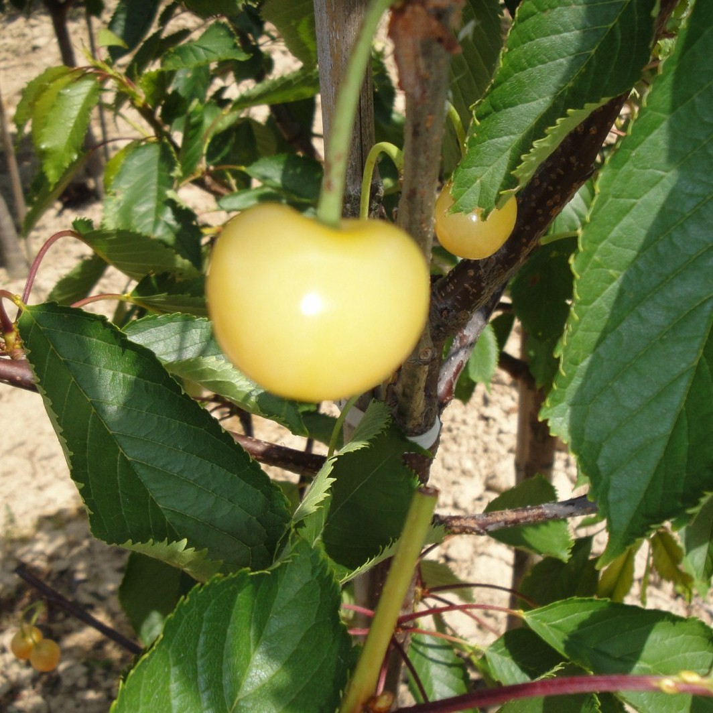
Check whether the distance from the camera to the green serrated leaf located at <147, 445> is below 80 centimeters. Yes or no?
Yes.
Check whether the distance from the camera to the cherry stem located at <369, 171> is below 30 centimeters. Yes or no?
Yes.
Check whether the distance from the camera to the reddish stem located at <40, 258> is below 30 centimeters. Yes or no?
No.
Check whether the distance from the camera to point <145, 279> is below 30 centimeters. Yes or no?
No.
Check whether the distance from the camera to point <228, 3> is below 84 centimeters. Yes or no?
Yes.
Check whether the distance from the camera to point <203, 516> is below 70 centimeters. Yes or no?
Yes.
